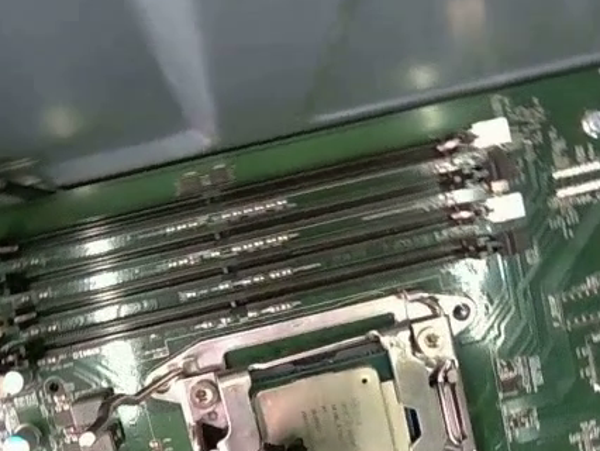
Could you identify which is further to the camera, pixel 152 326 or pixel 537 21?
pixel 152 326

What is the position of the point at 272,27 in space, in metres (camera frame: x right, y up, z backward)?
(-0.004, 0.028, -0.082)

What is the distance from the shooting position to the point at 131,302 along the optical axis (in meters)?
0.16

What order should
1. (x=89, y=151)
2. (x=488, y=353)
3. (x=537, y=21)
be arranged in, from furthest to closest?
(x=488, y=353)
(x=89, y=151)
(x=537, y=21)

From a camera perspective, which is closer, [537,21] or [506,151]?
[537,21]

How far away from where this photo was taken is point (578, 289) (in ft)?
0.59

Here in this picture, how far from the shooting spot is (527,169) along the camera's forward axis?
0.18 meters

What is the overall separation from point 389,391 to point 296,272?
0.148 feet

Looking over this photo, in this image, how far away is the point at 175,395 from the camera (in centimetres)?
16.4

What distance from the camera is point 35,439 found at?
159 mm

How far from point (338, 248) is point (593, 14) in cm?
8.4

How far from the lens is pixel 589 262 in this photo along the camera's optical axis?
180mm

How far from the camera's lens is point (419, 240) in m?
0.17

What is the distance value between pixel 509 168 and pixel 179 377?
4.38 inches

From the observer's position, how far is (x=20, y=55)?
0.08 m

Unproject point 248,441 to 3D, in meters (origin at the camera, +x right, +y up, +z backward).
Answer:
(-0.015, -0.064, -0.158)

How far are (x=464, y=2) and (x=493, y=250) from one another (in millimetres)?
85

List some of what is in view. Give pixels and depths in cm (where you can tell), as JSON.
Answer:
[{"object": "thin wire lever", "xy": [148, 386]}, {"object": "cpu", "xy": [347, 417], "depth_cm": 16.2}]
